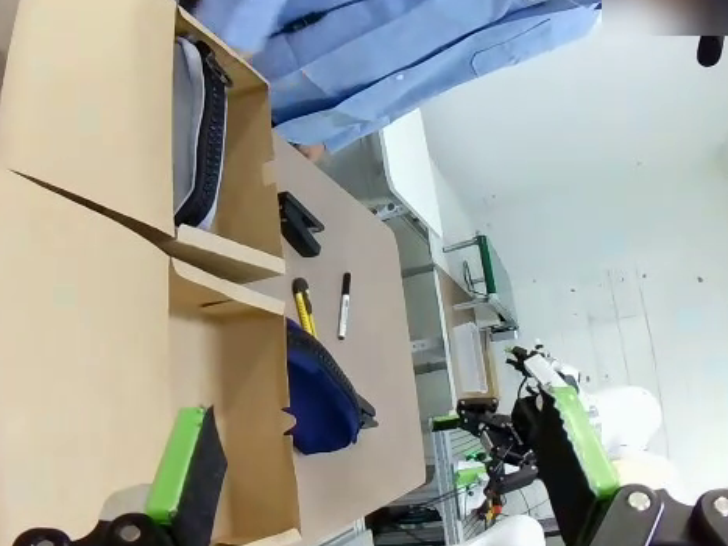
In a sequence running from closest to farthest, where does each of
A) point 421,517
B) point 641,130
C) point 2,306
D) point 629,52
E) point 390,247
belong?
1. point 2,306
2. point 390,247
3. point 421,517
4. point 629,52
5. point 641,130

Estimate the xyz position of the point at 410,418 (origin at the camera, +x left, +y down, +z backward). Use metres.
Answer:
(-0.101, 0.314, -1.192)

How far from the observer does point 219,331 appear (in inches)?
23.71

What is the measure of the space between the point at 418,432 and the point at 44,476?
1.054 metres

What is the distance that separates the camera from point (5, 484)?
204 mm

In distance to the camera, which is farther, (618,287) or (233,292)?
(618,287)

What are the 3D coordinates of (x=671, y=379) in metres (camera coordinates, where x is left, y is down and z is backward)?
(-1.940, 0.677, -3.174)

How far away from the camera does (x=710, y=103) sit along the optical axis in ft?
10.038

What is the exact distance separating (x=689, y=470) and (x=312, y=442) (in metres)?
3.181

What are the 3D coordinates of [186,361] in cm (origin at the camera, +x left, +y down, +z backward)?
(17.7, 8.8, -54.1)

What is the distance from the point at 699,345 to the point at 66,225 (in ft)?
12.194

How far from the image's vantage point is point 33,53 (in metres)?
0.302

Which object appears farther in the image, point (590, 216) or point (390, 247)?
point (590, 216)

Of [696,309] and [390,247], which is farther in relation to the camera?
[696,309]

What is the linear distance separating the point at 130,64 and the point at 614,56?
3.104 metres

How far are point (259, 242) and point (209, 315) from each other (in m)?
0.099

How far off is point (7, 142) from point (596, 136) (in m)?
3.695

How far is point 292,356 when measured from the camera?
2.014 ft

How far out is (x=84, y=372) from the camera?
28.9cm

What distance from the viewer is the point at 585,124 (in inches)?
131.96

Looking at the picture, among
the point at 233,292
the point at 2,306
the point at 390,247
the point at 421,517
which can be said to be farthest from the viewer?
the point at 421,517

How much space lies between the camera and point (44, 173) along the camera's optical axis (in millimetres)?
304

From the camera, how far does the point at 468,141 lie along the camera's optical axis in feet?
11.704
